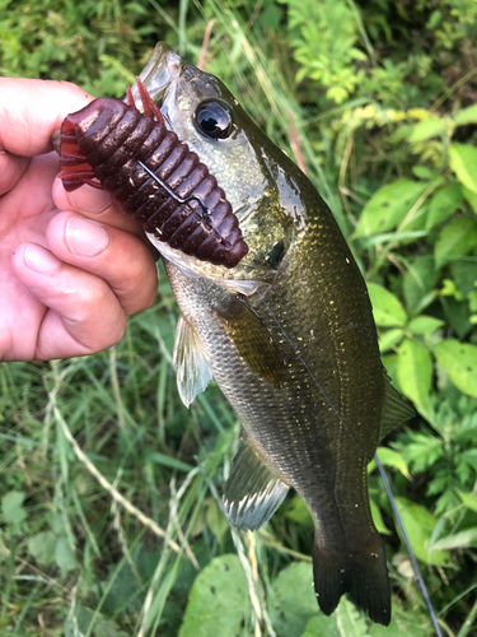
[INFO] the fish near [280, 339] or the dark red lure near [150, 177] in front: dark red lure
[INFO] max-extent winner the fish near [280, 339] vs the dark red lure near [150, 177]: fish
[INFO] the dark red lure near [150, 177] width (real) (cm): 2.8
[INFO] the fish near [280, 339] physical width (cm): 7.6
